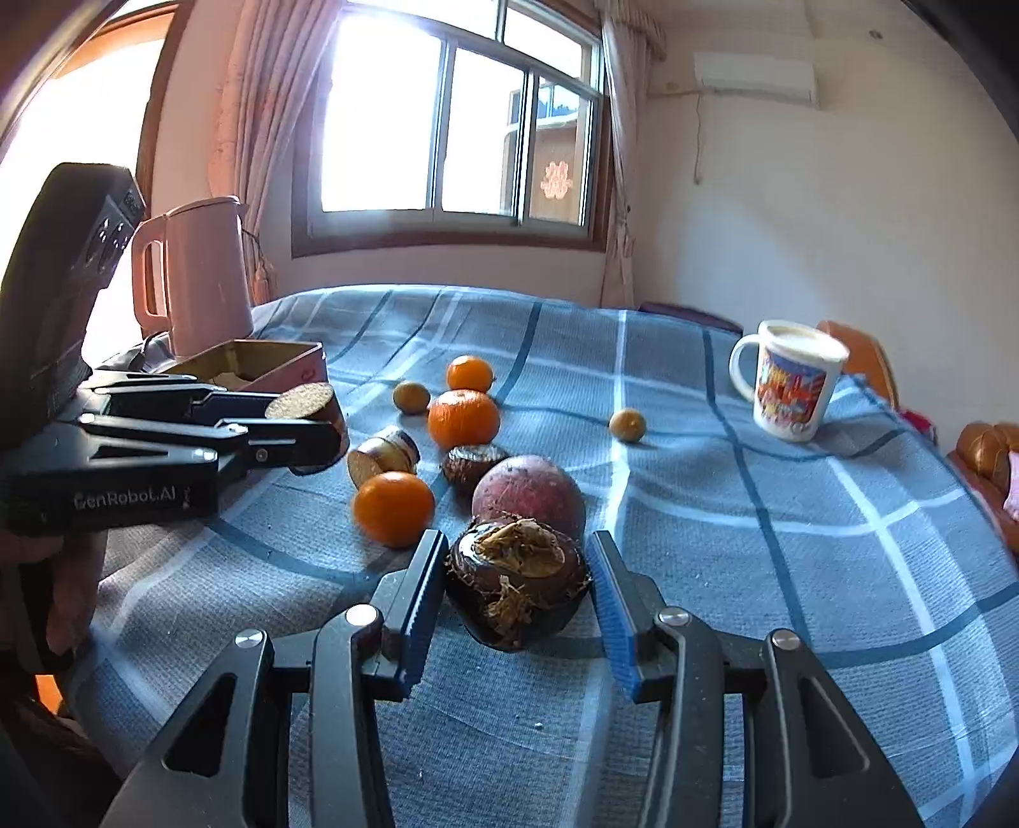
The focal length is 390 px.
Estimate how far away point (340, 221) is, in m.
1.127
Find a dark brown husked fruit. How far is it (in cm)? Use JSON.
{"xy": [465, 463], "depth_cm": 20.7}
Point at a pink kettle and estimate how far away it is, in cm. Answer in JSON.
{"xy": [203, 286], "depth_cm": 37.2}
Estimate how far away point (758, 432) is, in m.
0.320
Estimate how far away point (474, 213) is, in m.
1.525
